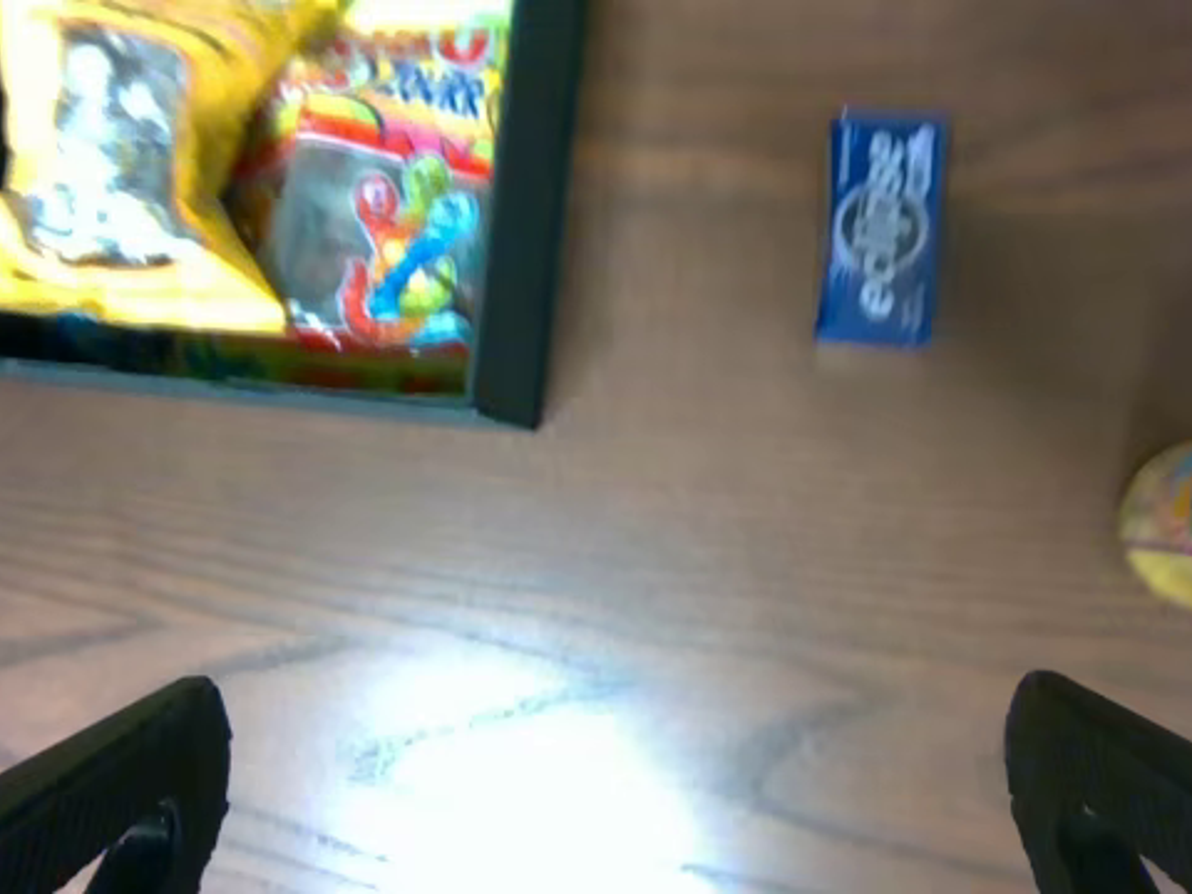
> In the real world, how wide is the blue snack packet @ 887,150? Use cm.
3.6
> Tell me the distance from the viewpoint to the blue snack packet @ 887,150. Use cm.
27.2
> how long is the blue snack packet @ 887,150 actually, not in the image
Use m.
0.077
